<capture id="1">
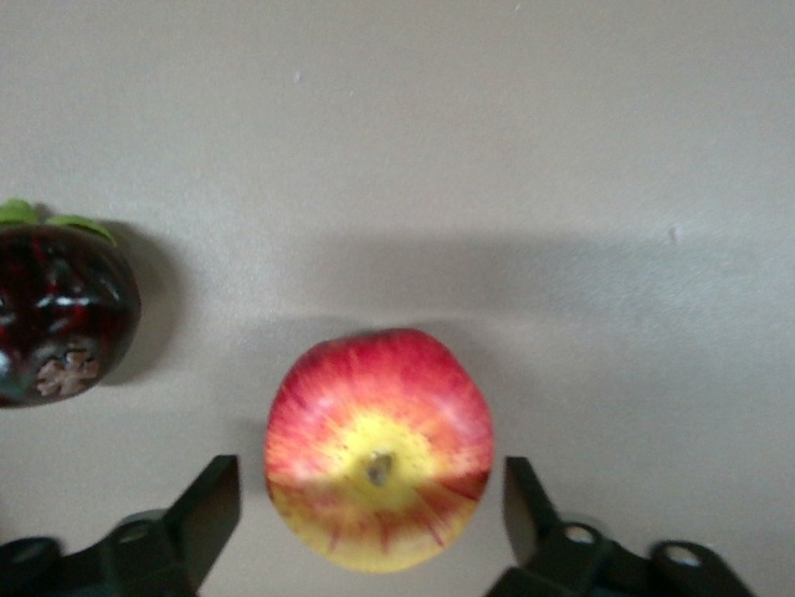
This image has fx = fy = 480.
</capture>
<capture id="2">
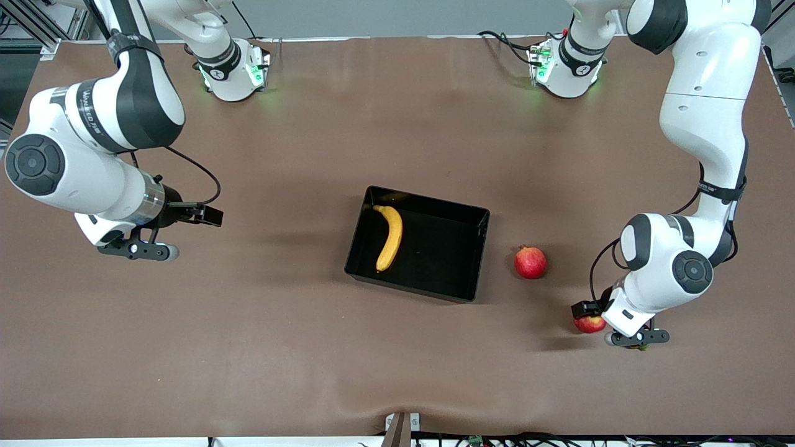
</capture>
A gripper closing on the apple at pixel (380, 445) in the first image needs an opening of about 66 millimetres.
